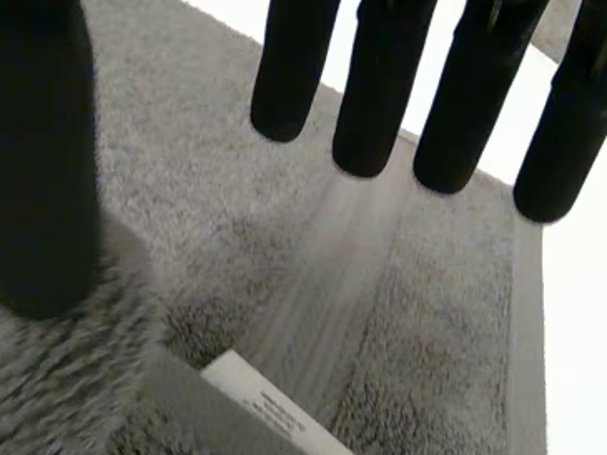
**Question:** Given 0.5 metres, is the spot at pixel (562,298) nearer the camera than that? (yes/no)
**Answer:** yes

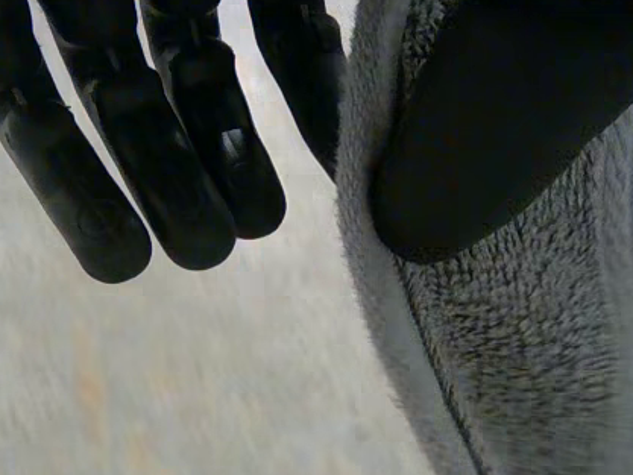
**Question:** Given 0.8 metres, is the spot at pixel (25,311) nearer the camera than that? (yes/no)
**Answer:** yes

